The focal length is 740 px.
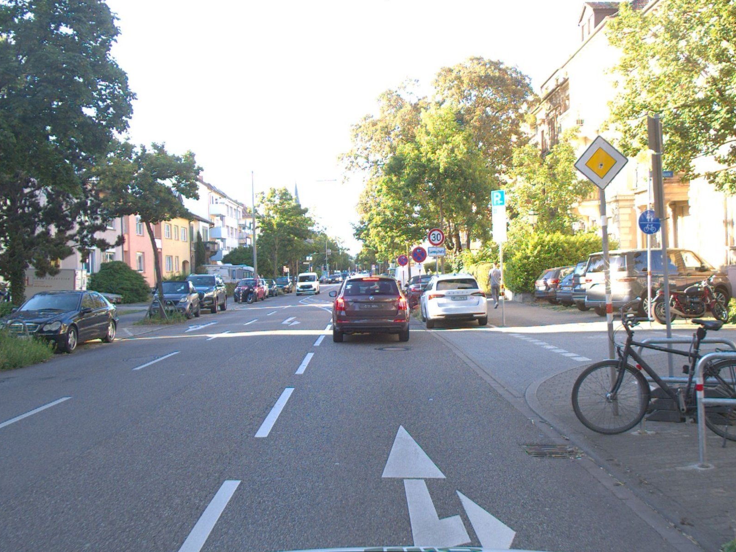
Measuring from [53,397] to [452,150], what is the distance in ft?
59.5

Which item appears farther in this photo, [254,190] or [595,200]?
[254,190]

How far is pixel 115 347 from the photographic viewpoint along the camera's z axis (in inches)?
743

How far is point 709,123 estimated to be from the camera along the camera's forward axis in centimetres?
1846

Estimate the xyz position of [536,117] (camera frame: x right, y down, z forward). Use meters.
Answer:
(13.49, -12.15, 59.17)

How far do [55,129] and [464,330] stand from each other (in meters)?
11.0

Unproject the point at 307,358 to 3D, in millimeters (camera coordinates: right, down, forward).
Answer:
(-1102, 1430, 13616)

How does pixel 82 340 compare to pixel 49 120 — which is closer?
pixel 49 120

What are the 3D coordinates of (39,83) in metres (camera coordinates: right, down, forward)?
(-6.78, -3.79, 15.49)

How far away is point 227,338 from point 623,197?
80.1 ft

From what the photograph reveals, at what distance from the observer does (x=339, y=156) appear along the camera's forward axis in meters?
50.4

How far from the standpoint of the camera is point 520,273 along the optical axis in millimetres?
32374

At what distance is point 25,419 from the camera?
865 centimetres

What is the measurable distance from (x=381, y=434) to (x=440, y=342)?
912cm

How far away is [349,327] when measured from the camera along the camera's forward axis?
15.8 meters

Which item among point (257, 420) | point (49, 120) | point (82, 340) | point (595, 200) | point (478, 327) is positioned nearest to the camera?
point (257, 420)

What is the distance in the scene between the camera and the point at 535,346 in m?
14.9

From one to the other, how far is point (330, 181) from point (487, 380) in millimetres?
42557

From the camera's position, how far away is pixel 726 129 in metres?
18.3

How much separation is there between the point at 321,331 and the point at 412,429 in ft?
43.8

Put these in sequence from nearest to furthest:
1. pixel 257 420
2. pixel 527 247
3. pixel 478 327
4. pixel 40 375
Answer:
pixel 257 420, pixel 40 375, pixel 478 327, pixel 527 247

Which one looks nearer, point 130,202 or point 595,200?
point 130,202

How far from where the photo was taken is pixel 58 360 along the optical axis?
16.3 m
